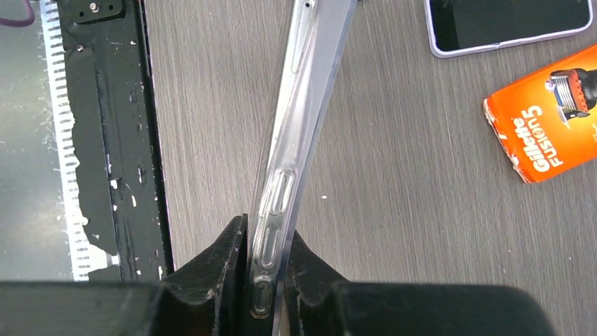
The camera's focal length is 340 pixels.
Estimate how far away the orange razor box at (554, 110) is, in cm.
33.7
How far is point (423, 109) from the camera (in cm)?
37.0
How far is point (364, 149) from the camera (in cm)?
37.9
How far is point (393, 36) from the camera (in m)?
0.373
